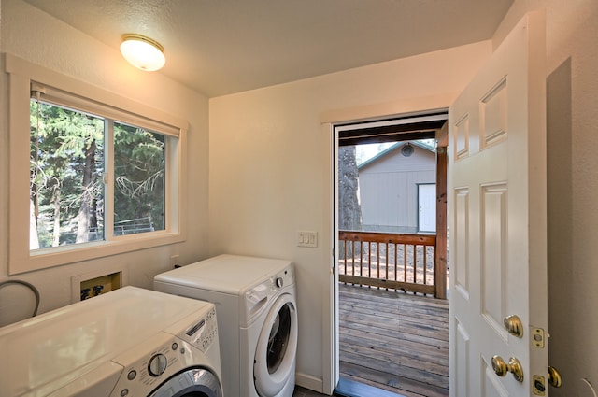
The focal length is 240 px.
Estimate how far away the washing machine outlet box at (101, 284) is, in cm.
141.5
